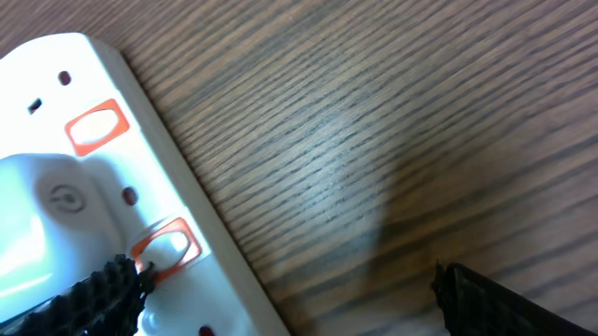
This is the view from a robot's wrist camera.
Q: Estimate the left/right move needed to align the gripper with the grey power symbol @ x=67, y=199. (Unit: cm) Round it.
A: 7 centimeters to the left.
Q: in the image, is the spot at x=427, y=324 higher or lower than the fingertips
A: Lower.
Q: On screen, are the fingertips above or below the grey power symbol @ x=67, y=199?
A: Below.
